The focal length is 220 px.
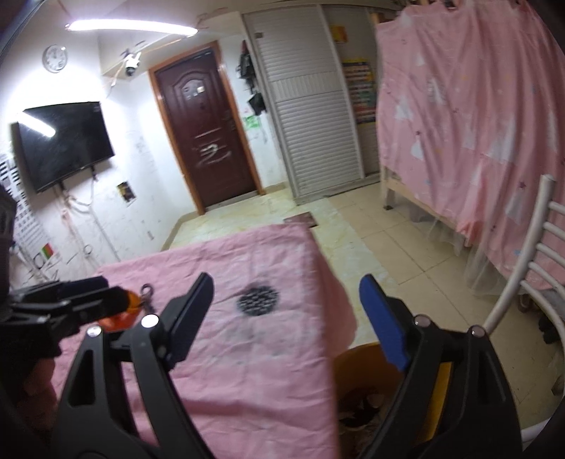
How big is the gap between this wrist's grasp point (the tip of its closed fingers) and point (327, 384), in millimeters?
109

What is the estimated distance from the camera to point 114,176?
1449 mm

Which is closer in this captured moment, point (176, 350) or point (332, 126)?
point (176, 350)

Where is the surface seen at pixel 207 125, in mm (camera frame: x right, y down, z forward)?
(-957, -1174, 2326)

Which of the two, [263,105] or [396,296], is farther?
[263,105]

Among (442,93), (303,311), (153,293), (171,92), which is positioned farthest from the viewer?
(171,92)

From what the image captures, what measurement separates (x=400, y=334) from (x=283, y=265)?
0.228 m

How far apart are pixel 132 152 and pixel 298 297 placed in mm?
2414

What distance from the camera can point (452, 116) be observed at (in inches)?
31.35

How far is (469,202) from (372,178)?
56.92 inches

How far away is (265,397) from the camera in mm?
139

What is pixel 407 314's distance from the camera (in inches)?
3.03

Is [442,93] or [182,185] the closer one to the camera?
[442,93]

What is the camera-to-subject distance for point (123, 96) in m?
1.603

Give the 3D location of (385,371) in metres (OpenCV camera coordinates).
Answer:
(0.171, 0.256, 0.279)

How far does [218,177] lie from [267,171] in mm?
619

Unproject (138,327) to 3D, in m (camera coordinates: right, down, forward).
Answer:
(-0.056, 0.040, 0.062)

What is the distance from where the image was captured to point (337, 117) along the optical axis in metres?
1.844

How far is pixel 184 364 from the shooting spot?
17.9 cm

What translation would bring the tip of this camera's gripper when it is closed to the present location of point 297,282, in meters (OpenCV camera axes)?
(0.012, 0.036, 0.126)

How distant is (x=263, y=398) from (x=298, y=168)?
2.009 m

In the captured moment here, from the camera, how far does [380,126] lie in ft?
4.504

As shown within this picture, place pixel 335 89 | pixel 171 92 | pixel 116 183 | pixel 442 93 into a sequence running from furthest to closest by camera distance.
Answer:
pixel 171 92 > pixel 335 89 > pixel 116 183 > pixel 442 93

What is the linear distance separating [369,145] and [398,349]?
7.608 ft

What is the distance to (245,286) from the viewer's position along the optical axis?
0.894ft

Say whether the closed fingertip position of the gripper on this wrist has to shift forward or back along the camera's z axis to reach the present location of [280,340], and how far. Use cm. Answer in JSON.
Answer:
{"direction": "forward", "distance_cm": 6.2}

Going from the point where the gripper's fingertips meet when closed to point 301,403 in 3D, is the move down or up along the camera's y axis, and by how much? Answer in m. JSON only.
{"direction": "down", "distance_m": 0.110}
